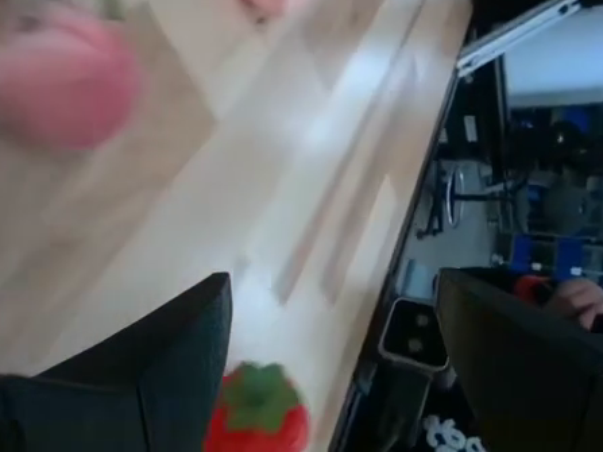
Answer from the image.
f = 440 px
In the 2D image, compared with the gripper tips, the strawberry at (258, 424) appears lower.
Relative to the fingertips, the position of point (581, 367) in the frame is lower.
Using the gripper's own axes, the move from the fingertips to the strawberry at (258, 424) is 2 centimetres left, 6 centimetres down and 1 centimetre forward.
